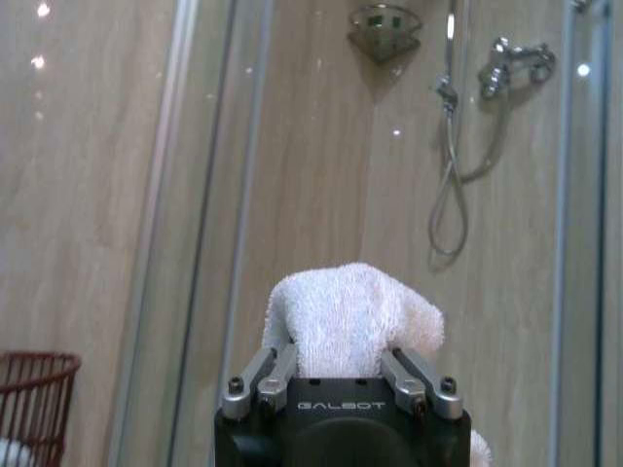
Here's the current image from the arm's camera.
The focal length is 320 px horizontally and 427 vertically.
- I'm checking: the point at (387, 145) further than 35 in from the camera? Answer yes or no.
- yes
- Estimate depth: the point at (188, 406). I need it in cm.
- Roughly 89.6 cm.
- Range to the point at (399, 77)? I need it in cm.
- Estimated at 137.7 cm.
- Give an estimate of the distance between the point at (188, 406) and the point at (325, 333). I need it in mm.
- About 850 mm.
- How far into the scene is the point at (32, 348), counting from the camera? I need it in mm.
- 702 mm.
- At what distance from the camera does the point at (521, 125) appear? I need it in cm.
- About 98.4 cm.
